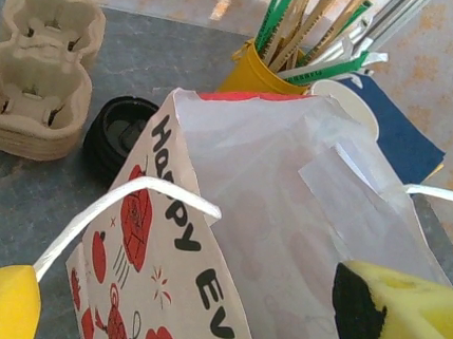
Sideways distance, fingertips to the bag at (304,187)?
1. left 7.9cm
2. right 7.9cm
2.

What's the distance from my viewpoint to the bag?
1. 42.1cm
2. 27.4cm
2.

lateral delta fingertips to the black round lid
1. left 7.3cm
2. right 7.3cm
1.

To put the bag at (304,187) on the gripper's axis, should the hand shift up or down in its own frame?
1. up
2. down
2.

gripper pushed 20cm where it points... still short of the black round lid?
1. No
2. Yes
2.

